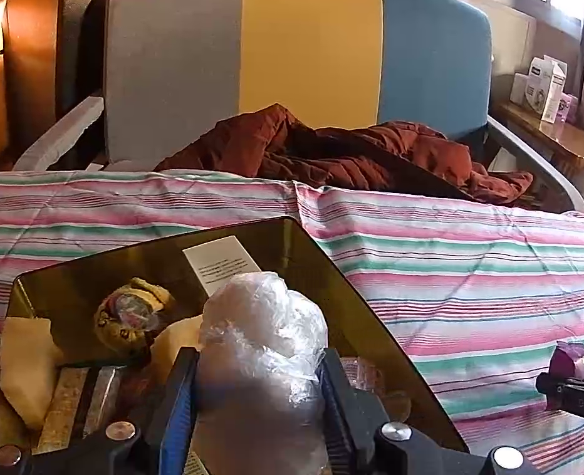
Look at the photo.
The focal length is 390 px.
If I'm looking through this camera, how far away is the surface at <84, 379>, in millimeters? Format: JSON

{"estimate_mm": 239}

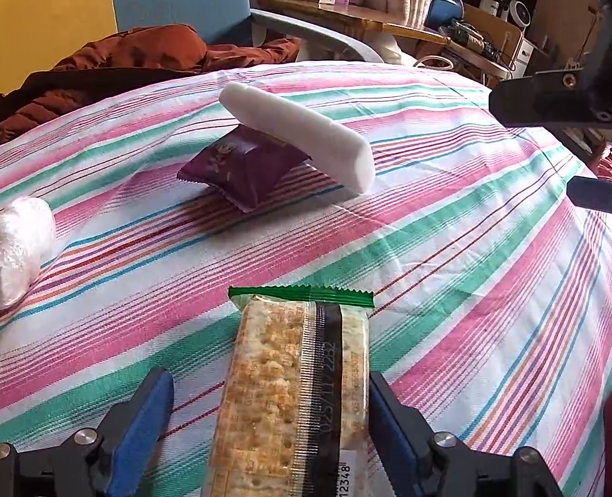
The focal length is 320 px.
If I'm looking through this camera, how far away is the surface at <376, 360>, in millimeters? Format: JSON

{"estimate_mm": 127}

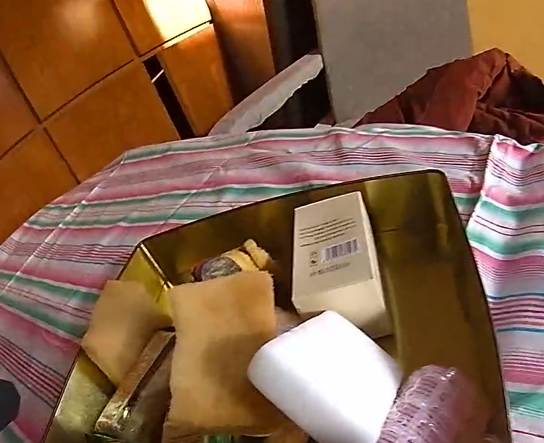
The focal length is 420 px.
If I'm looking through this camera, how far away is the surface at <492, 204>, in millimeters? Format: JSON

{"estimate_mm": 326}

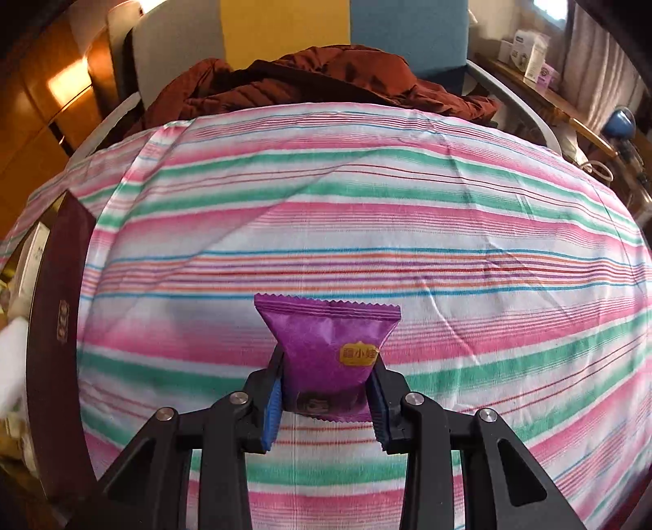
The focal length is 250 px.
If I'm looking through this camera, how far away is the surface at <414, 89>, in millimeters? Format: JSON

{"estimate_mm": 304}

